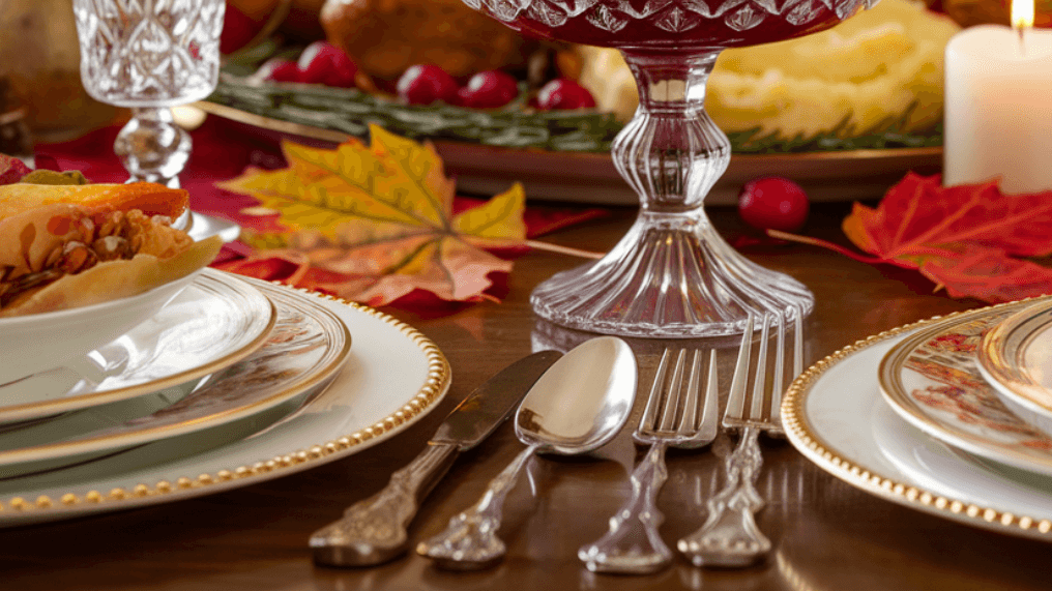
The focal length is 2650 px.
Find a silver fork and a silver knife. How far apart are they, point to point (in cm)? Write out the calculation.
Silver fork: pixel (744, 459), depth ≈ 83.4 cm
Silver knife: pixel (422, 472), depth ≈ 81.8 cm
Difference in the image plane ≈ 10.0 cm
Depth difference = 83.4 - 81.8 = 1.6 cm
Distance = sqrt(difference in the image plane^2 + depth difference^2) = sqrt(10.0^2 + 1.6^2) = 10.1 cm
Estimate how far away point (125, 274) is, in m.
0.830
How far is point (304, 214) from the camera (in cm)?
105.3
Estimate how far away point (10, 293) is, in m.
0.831
